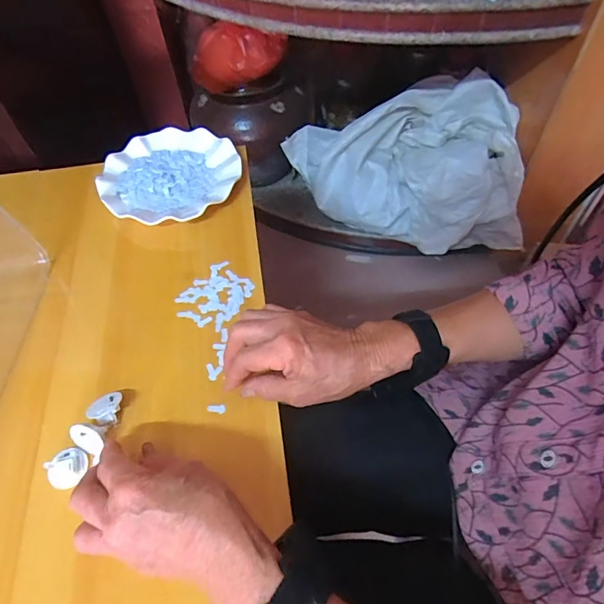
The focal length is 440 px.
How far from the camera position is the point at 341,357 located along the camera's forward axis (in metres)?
0.363

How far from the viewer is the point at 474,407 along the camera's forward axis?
0.453 meters

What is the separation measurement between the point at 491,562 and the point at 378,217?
0.795 meters

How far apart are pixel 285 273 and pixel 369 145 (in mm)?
617

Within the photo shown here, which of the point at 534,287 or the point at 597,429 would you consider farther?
the point at 534,287

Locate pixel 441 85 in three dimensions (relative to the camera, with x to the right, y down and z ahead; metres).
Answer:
(0.305, -0.474, 0.959)

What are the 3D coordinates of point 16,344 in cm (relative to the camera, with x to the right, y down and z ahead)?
(-30.9, 4.6, 47.5)

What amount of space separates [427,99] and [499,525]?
0.885 meters

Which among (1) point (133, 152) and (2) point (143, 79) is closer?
(1) point (133, 152)

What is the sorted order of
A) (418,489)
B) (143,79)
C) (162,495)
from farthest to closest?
(143,79) → (418,489) → (162,495)

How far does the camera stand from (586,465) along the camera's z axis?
0.926 feet

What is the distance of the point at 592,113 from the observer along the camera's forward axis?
834mm

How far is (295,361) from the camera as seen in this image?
35.2 centimetres

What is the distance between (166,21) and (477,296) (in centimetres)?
98.1

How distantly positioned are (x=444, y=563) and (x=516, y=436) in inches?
7.01

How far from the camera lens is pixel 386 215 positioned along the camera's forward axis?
3.386 ft

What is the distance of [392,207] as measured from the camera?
3.338 feet

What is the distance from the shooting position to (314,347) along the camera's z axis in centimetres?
35.8

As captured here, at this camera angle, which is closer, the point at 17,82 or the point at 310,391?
the point at 310,391

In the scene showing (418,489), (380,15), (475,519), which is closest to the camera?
(475,519)

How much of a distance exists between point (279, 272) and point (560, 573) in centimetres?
128.5

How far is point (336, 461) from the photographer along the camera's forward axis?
440 mm

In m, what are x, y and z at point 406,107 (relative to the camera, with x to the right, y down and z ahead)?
(0.233, -0.434, 0.979)
